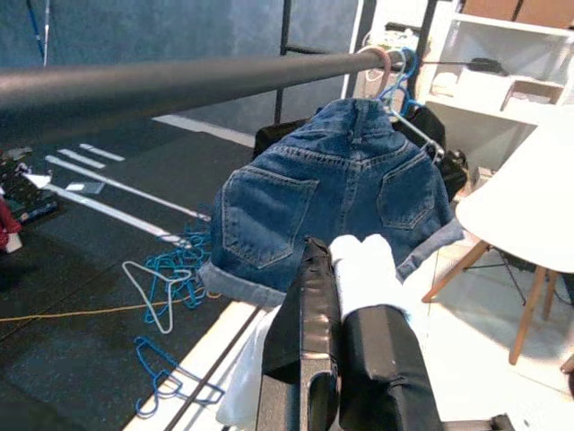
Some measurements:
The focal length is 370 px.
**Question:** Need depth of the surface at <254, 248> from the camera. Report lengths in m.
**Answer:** 0.488 m

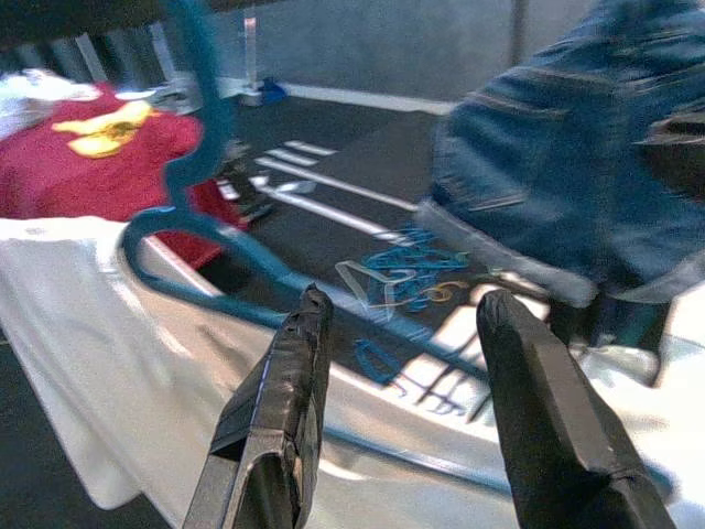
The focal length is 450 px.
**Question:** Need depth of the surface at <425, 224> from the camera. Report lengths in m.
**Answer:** 0.568 m

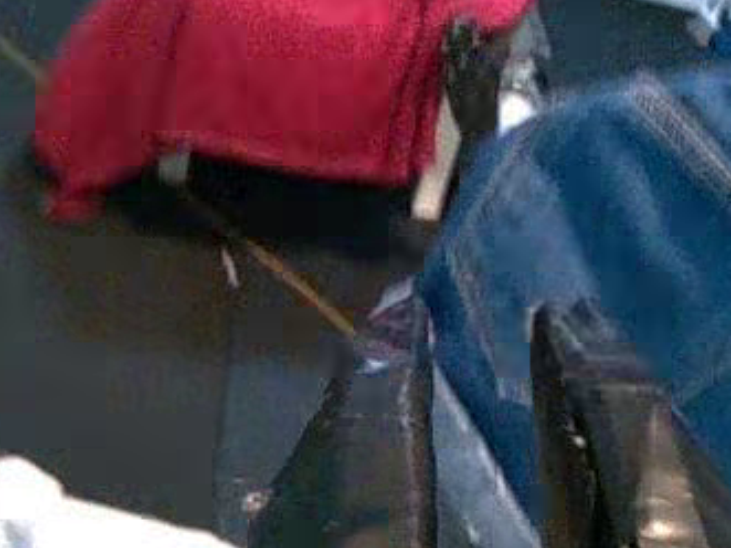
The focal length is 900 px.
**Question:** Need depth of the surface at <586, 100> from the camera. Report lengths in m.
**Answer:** 0.343 m

